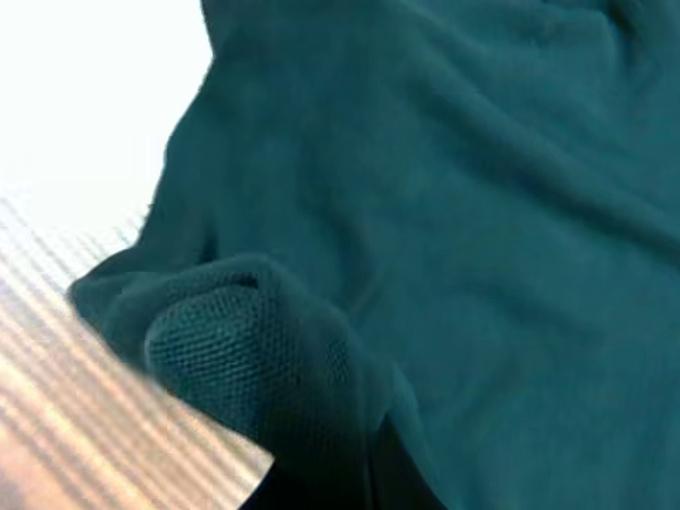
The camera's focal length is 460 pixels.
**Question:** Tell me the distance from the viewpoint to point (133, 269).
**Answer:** Approximately 0.197m.

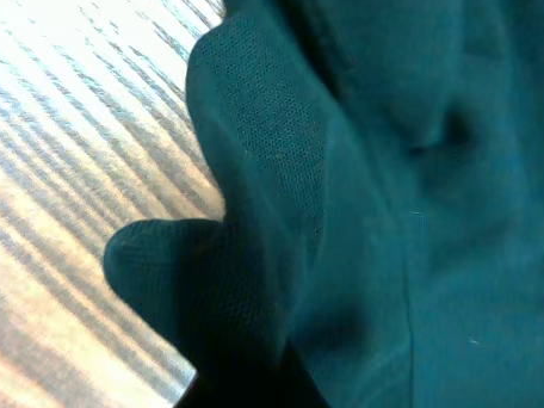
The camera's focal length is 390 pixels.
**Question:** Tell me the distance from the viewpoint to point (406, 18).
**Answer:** Approximately 0.129m.

